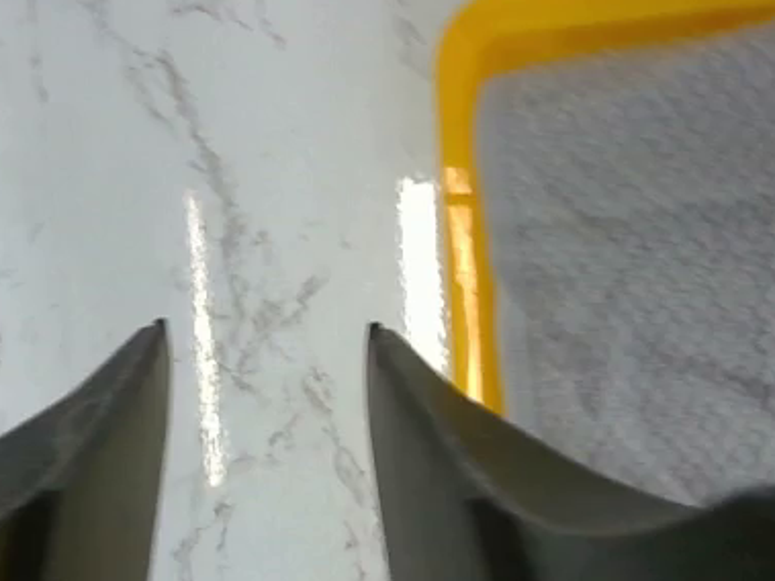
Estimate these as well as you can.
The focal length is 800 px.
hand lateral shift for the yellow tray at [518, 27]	right 0.060 m
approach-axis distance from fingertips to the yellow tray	0.080 m
